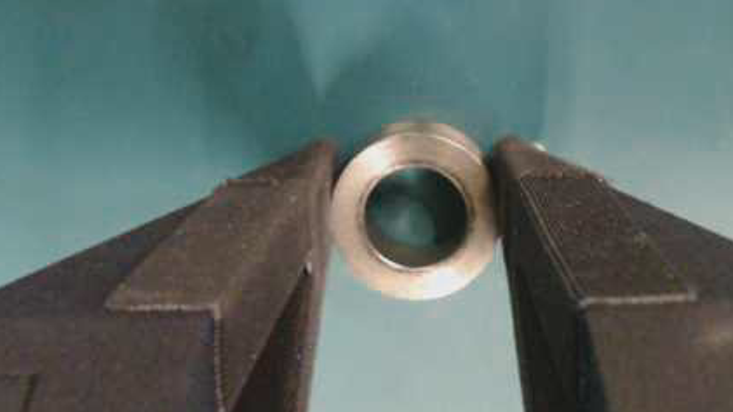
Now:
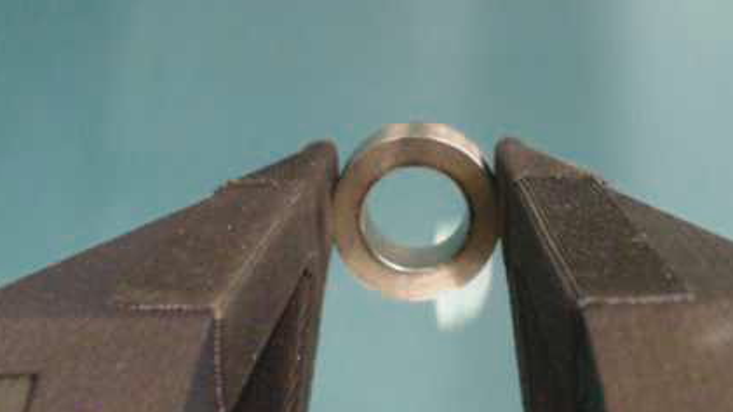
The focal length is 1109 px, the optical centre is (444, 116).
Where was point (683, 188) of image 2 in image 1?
out of view
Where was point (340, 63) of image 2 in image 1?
out of view
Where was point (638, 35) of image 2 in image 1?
out of view
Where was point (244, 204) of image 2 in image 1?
on the gripper
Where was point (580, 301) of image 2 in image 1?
on the gripper
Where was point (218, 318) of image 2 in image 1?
on the gripper
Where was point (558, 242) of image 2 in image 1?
on the gripper
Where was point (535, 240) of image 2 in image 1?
on the gripper
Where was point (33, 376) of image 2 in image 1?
on the gripper
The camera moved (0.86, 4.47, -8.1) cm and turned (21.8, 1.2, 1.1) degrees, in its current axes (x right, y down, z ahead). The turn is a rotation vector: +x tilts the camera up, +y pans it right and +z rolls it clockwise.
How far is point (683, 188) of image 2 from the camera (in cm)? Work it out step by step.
Same point in image 1: out of view, so can't triangulate
Estimated depth ≈ 24.1 cm
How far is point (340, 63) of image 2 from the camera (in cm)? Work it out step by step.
Same point in image 1: out of view, so can't triangulate
Estimated depth ≈ 24.2 cm
